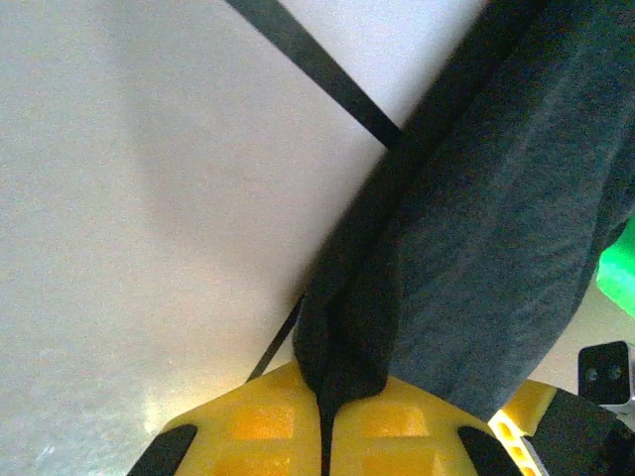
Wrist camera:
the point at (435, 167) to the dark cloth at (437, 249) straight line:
0.029 metres
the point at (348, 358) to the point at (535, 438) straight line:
0.169 metres
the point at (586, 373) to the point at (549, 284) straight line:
0.127 metres
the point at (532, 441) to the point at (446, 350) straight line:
0.080 metres
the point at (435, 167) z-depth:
0.122 metres
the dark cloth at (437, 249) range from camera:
0.135 metres
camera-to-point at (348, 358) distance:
0.093 metres
